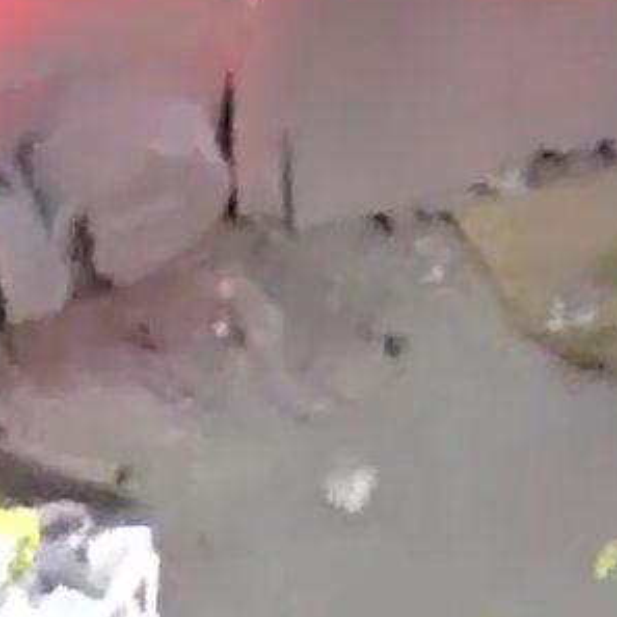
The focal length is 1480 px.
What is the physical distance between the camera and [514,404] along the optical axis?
162.1cm

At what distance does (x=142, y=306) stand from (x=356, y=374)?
10.13 inches

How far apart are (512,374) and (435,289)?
137 mm

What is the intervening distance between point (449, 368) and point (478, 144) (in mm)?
318

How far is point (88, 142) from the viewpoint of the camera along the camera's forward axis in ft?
4.958

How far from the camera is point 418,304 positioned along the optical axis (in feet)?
5.537

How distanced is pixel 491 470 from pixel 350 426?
0.164 meters

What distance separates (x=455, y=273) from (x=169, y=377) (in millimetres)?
346

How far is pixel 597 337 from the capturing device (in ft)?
5.314

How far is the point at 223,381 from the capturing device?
5.586 feet

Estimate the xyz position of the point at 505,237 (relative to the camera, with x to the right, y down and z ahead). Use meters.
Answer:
(0.246, -0.088, 1.884)

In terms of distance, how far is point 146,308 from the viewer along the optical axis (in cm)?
169.9

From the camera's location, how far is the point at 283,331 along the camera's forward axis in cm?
170.7

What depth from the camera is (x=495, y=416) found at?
162.1 centimetres

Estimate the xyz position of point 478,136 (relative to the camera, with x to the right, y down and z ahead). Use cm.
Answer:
(20.4, -20.8, 181.0)

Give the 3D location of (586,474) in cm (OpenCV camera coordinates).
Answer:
(28.9, 17.4, 157.9)

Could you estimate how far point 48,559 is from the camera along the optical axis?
51.86 inches
